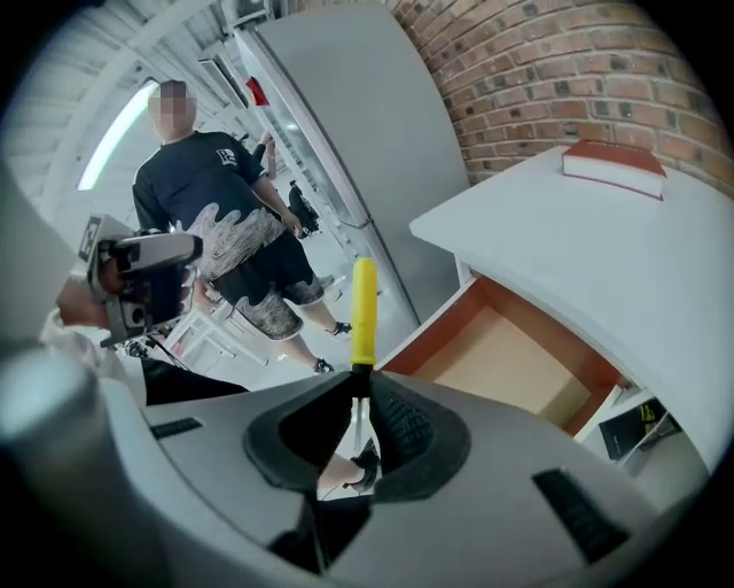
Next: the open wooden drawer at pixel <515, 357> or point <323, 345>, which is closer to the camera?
open wooden drawer at pixel <515, 357>

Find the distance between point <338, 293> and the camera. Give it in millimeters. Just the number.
1655

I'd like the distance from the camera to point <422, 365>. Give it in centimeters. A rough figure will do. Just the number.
37

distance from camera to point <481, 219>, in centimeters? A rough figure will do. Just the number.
19

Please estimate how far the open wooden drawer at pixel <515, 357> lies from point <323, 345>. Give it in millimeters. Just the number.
1226

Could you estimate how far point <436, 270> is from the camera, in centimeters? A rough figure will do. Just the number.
79

